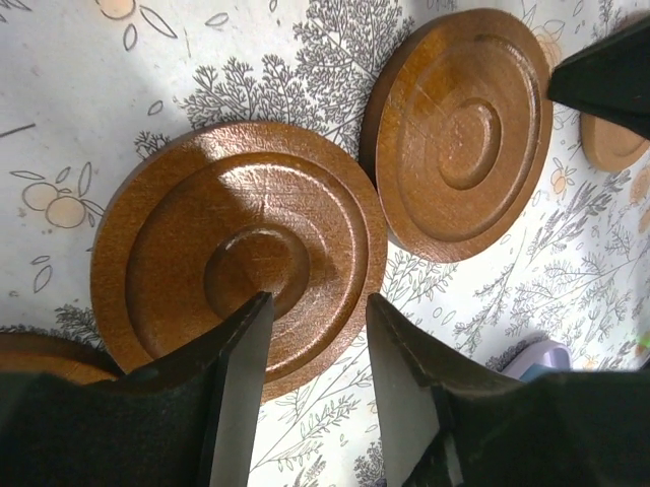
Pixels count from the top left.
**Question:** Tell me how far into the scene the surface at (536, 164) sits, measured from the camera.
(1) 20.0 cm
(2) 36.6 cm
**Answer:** 1

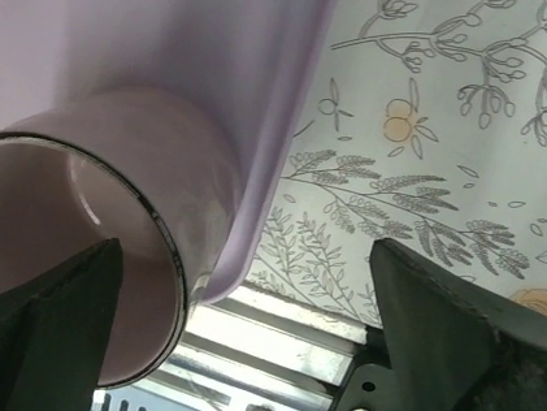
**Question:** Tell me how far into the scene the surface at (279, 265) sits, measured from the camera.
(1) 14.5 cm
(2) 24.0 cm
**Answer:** 2

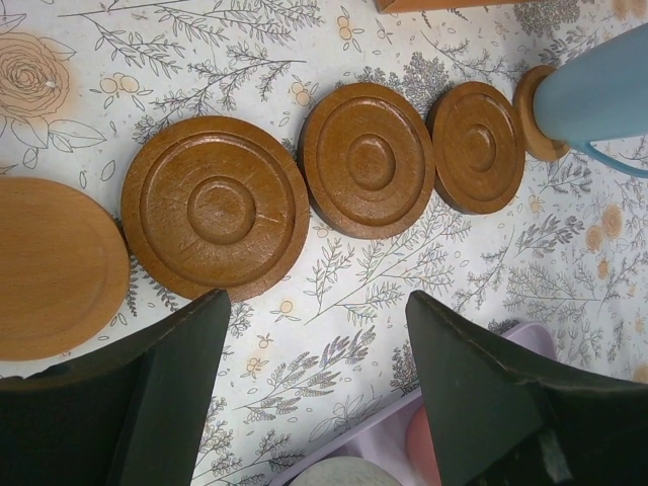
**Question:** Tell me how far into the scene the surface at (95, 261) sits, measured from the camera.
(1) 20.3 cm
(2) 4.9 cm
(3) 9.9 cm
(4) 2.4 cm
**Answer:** 1

